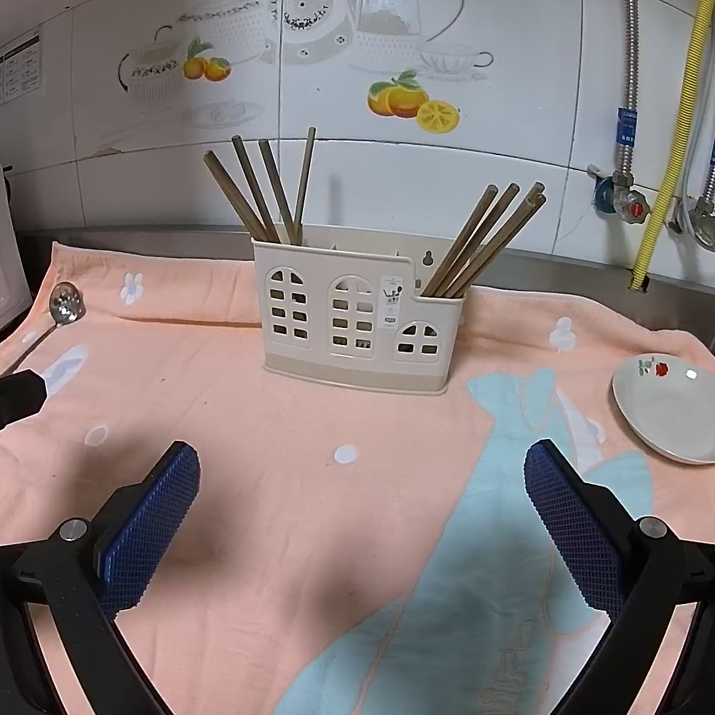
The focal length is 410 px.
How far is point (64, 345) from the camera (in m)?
0.436
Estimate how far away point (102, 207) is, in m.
0.486
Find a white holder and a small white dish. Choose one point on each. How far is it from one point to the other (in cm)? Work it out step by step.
White holder: pixel (347, 315), depth ≈ 36.1 cm
Small white dish: pixel (675, 405), depth ≈ 35.8 cm
Offset in the image plane ≈ 39.1 cm
Depth offset = 36.1 − 35.8 = 0.3 cm
Distance = √(offset in the image plane² + depth offset²) = √(39.1² + 0.3²) = 39.1 cm
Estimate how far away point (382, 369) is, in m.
0.388
